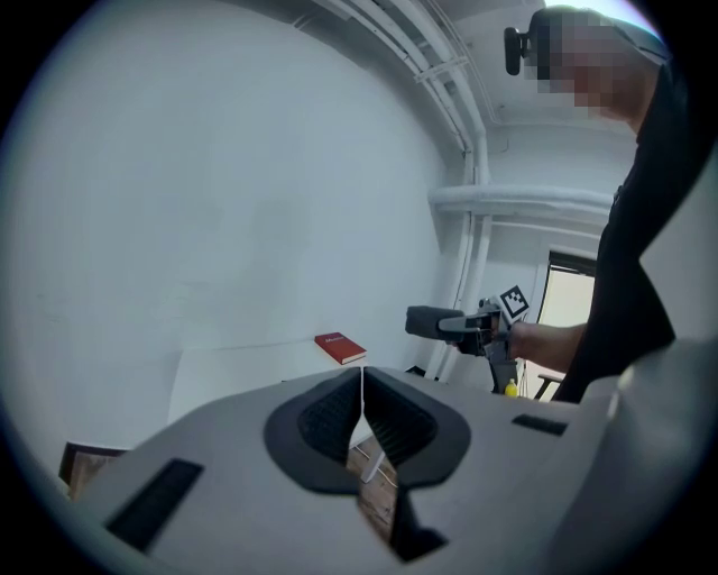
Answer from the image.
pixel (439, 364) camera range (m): 1.63
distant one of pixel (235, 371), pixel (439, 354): pixel (439, 354)
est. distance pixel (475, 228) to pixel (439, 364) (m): 1.46
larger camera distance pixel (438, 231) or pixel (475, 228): pixel (438, 231)
